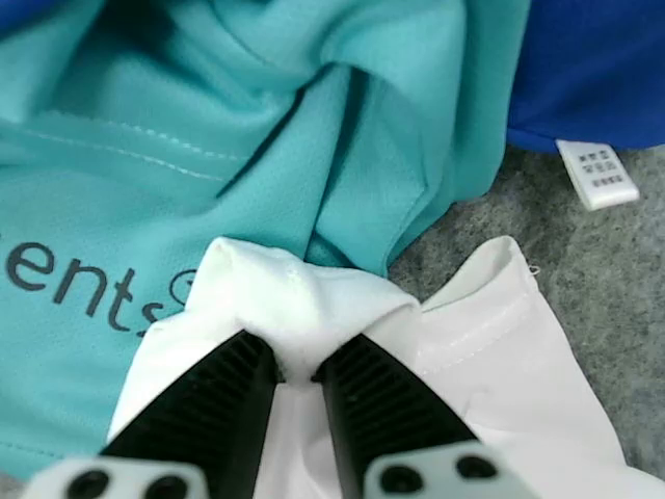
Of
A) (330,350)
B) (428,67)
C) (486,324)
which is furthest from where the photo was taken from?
(486,324)

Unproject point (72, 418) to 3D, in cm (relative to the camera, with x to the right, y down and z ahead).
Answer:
(-7.0, 5.0, 13.5)

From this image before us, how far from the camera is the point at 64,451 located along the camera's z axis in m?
0.136

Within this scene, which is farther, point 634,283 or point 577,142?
point 634,283

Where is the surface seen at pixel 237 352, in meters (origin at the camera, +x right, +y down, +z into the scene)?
(-0.019, 0.025, 0.108)

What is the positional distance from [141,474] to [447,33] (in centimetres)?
8.1

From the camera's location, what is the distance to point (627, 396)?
0.528ft

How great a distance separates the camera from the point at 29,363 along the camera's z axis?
0.131m

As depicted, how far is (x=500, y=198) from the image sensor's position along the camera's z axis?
0.144 metres

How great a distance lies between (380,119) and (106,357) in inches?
3.87

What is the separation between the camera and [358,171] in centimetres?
10.9

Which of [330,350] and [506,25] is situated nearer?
[506,25]

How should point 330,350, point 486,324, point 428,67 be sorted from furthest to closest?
point 486,324
point 330,350
point 428,67

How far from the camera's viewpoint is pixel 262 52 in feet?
0.263

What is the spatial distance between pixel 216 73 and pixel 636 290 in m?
0.148

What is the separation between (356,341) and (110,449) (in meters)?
0.056

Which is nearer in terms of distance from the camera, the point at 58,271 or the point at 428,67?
the point at 428,67

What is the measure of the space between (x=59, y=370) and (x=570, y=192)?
0.159 metres

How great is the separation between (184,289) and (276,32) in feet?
0.226

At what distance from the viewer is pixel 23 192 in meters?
0.115

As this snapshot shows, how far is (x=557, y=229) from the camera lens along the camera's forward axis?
0.149 m

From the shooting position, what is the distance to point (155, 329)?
120 mm

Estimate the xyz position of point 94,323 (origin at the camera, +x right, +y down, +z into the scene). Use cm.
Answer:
(-6.2, 2.2, 13.0)
